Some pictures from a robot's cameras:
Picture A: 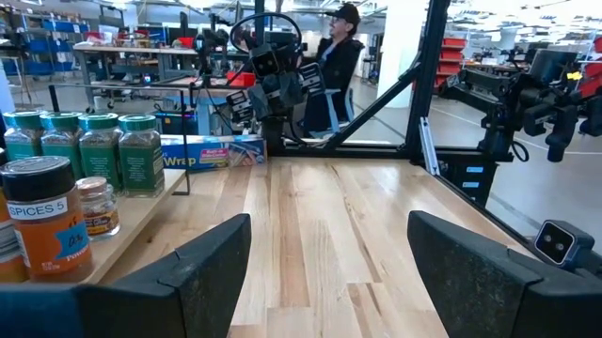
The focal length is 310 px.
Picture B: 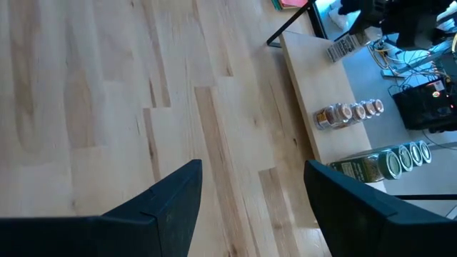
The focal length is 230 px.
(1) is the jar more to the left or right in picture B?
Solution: right
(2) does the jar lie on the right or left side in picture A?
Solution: left
